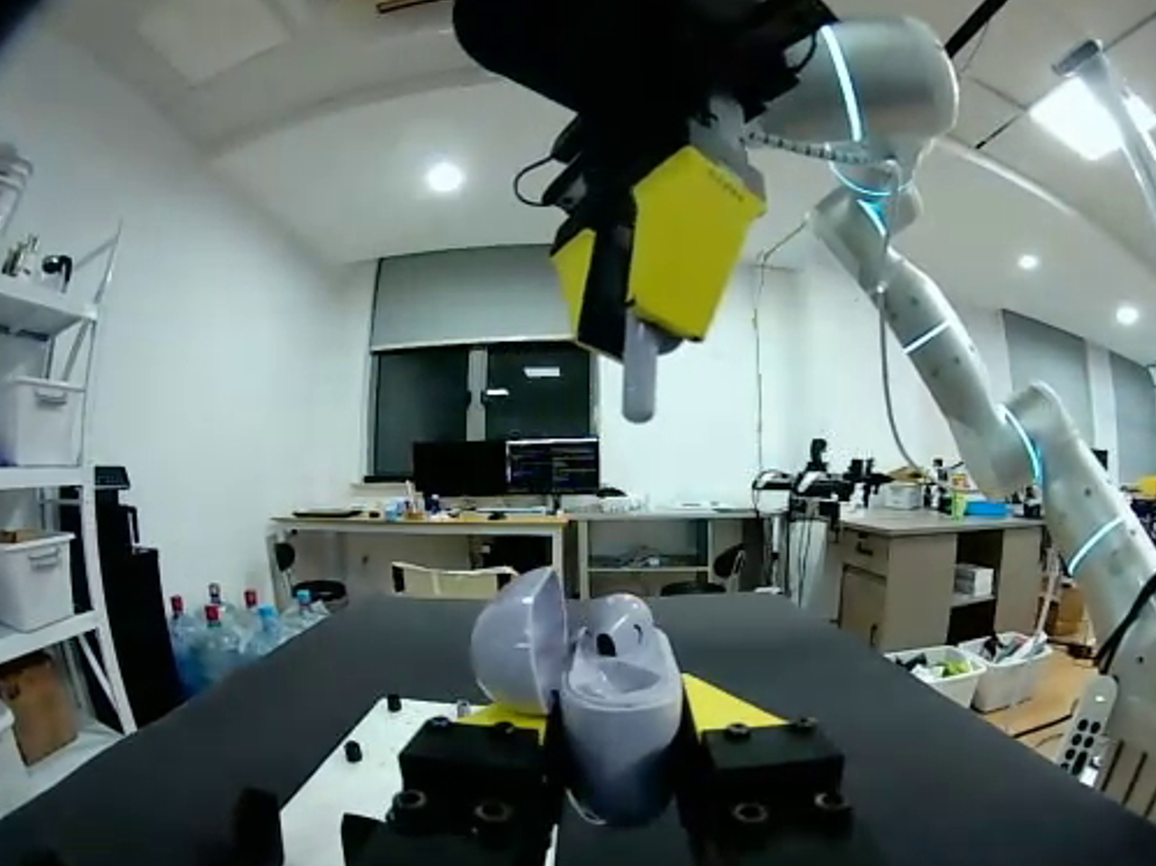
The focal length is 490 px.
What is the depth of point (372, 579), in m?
2.860
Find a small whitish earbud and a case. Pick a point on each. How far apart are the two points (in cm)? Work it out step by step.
Small whitish earbud: at (641, 370), depth ≈ 10.1 cm
Case: at (600, 683), depth ≈ 9.4 cm
Difference in the image plane ≈ 6.5 cm
Depth difference = 10.1 - 9.4 = 0.7 cm
Straight-line distance = √(difference in the image plane² + depth difference²) = √(6.5² + 0.7²) = 6.5 cm
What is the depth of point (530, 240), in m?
2.828
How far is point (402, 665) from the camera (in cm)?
44.4
